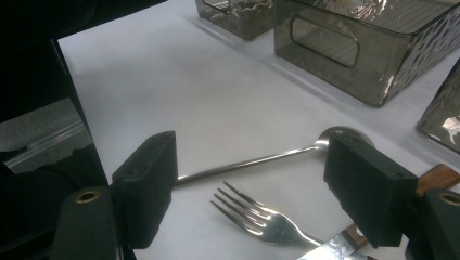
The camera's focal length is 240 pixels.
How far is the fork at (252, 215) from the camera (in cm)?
17.5
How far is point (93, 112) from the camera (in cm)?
29.0
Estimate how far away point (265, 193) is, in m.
0.189
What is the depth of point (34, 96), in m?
1.212
